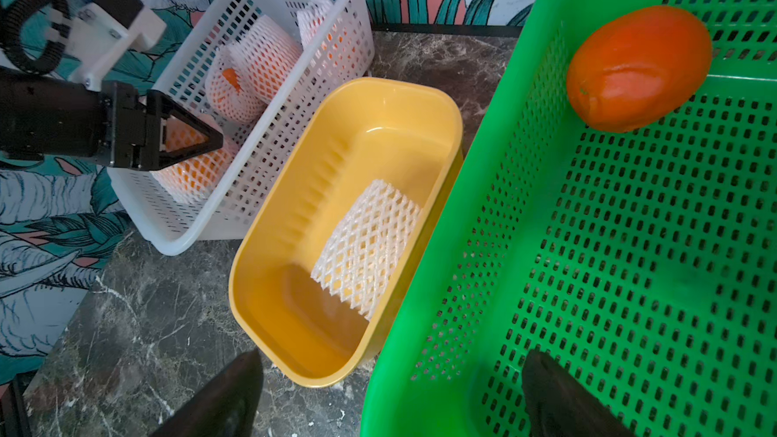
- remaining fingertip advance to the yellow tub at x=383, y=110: 0.261 meters
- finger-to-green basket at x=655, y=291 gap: 0.202 meters
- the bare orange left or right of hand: Right
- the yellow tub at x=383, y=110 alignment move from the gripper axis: Left: 0.010 meters and up: 0.025 meters
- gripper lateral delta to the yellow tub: Left: 0.010 meters
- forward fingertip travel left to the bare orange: 0.140 meters
